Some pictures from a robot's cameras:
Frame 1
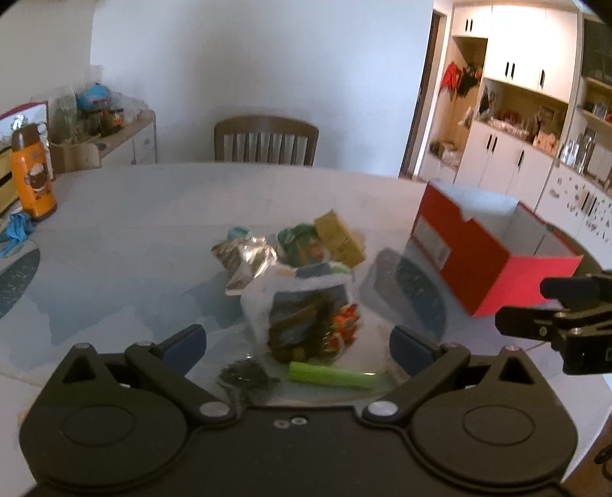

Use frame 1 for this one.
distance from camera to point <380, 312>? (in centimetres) 32.8
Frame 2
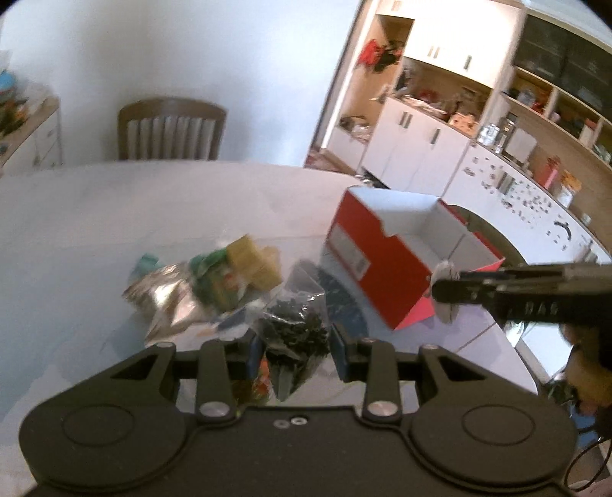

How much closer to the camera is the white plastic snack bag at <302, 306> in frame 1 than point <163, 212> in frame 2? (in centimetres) 17.9
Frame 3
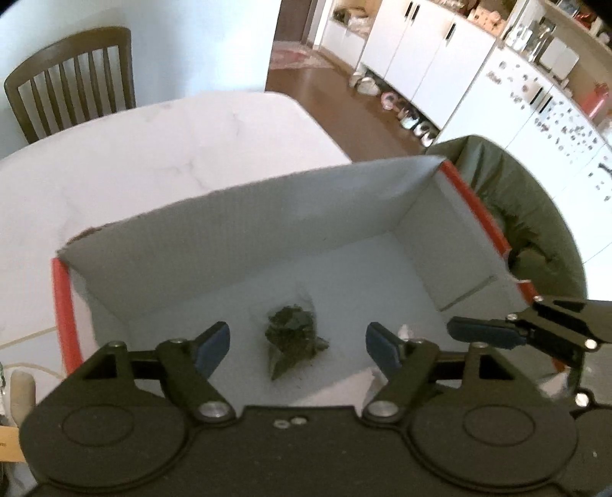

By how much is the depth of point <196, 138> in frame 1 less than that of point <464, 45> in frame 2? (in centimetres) 30.4
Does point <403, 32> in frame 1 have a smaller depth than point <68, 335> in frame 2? No
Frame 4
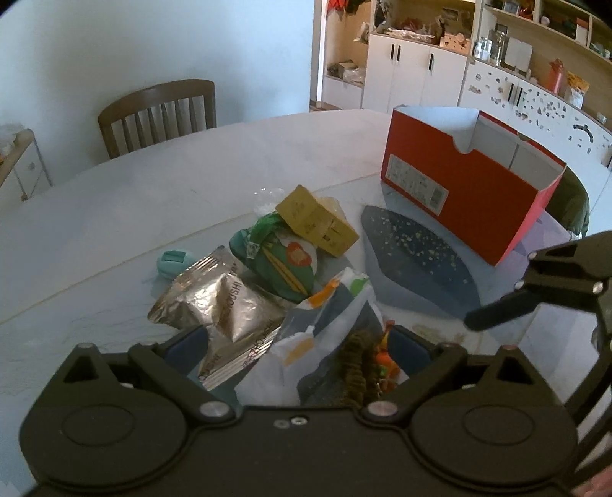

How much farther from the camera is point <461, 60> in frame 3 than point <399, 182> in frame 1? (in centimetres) 49.5
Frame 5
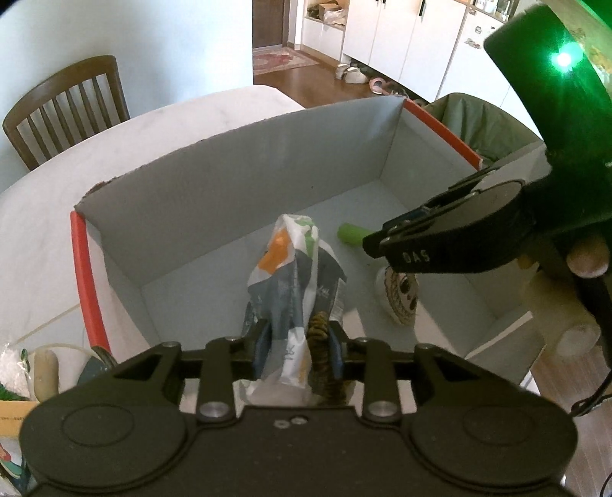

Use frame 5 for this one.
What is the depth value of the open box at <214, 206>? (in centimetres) 20.7
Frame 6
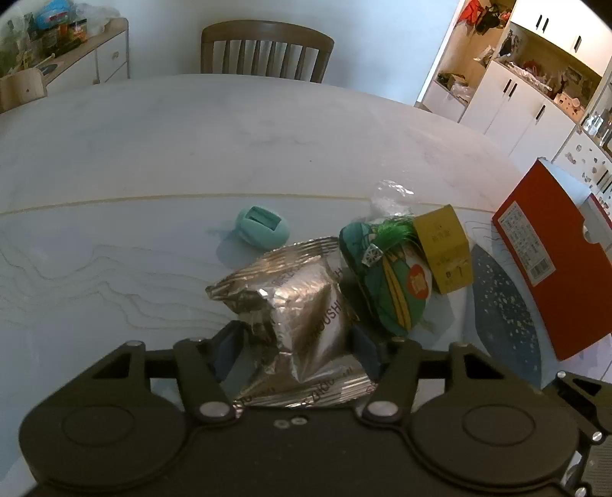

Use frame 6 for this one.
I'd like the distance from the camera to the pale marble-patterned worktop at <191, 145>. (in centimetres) 26.3
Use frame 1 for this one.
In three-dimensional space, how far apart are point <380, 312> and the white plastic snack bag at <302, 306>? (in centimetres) 12.0
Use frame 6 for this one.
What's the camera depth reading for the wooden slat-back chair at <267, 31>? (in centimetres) 72.3
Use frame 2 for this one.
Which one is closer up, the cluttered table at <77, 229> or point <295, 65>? cluttered table at <77, 229>
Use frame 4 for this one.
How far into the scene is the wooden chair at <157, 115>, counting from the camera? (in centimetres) 87.8
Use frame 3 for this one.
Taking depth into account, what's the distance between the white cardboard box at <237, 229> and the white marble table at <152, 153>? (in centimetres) 20.1
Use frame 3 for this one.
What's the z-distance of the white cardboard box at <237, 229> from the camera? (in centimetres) 17.2
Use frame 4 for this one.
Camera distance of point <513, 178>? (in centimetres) 21.7
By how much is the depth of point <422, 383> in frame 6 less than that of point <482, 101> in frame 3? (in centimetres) 106.1
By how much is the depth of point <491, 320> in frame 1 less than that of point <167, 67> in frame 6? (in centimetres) 48.4
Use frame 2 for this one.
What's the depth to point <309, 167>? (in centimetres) 281.3
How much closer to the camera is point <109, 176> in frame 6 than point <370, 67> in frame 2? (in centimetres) 238.1
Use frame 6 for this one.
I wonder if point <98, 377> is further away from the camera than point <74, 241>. No
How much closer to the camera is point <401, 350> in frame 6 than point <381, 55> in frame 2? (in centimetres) 239.2
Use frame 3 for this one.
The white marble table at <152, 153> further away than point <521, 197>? No
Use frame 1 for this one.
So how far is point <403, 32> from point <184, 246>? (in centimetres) 142.5
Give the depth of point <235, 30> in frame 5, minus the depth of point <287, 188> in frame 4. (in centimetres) 46.9
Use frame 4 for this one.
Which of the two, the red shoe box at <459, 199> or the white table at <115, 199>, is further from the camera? white table
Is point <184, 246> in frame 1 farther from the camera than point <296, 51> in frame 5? No
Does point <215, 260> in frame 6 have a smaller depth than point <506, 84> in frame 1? Yes
